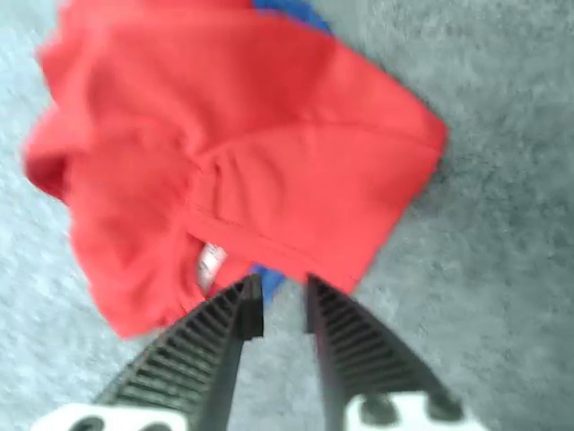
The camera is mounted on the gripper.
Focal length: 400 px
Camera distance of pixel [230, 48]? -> 0.175 m
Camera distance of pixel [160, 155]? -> 0.178 m
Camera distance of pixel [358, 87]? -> 0.210 m
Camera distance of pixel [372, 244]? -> 0.227 m
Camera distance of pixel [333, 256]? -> 0.228 m
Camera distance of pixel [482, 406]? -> 0.221 m
